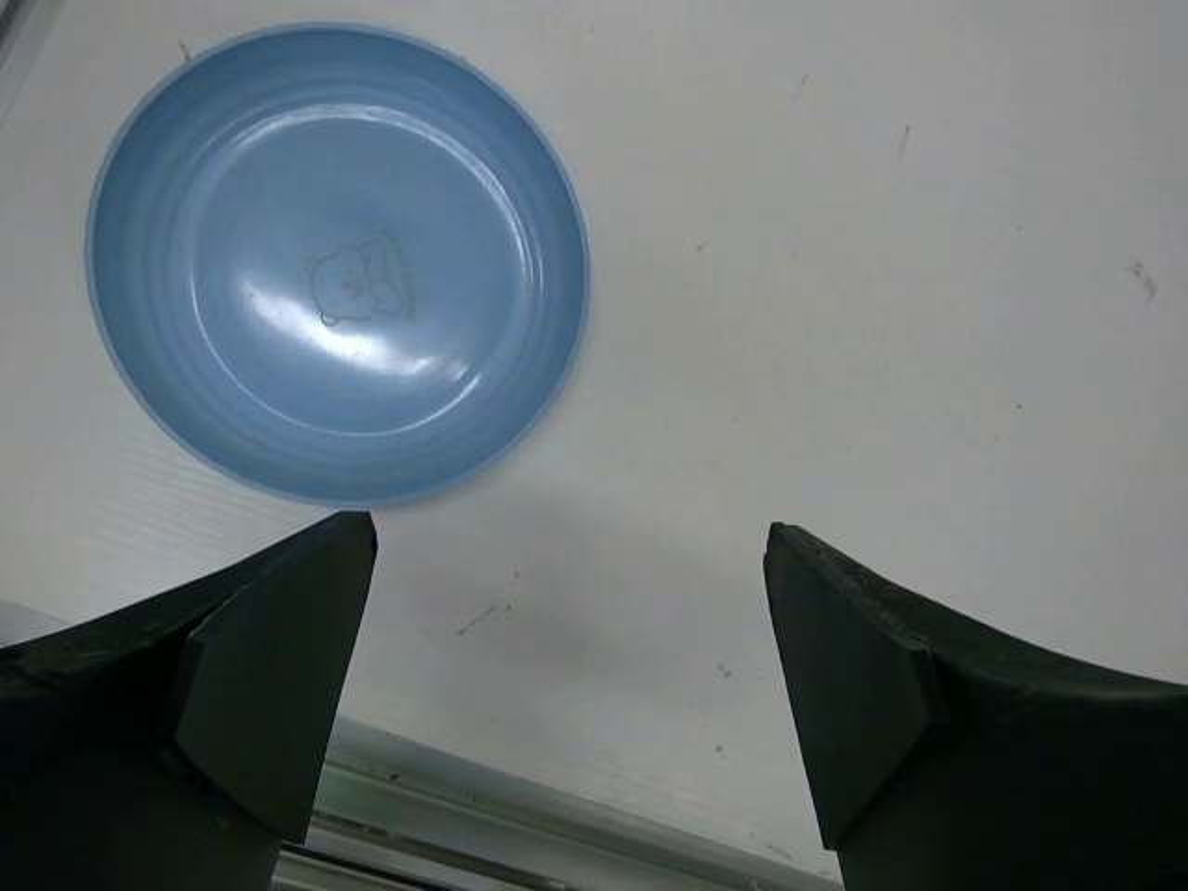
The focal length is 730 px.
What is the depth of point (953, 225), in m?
0.390
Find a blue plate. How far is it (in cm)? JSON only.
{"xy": [340, 260], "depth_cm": 31.6}
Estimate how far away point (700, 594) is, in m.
0.362
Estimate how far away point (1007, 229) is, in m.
0.398
